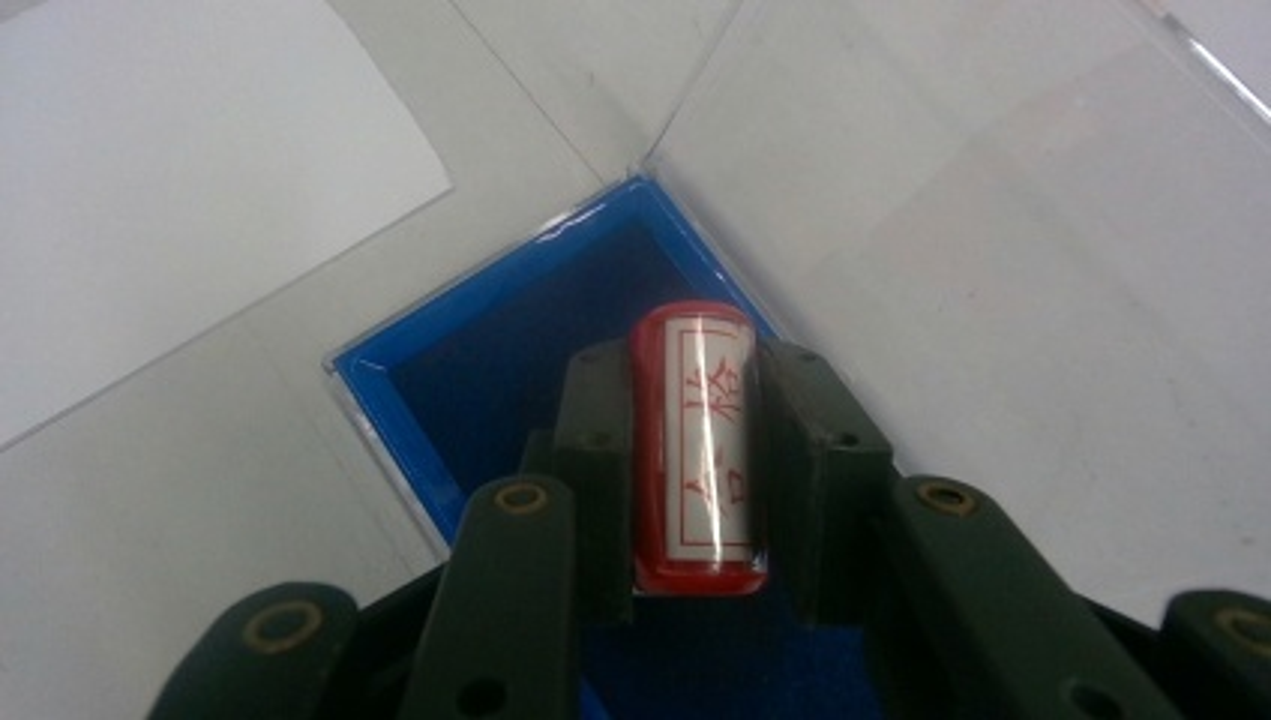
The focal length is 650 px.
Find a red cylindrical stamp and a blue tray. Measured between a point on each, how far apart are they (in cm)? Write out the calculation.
Red cylindrical stamp: at (699, 556), depth ≈ 8.6 cm
Blue tray: at (451, 376), depth ≈ 13.8 cm
Offset across the image ≈ 5.3 cm
Depth offset = 13.8 - 8.6 = 5.2 cm
Distance = √(offset across the image² + depth offset²) = √(5.3² + 5.2²) = 7.4 cm
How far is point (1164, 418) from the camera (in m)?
0.167
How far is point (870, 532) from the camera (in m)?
0.075
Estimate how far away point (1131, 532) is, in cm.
15.8
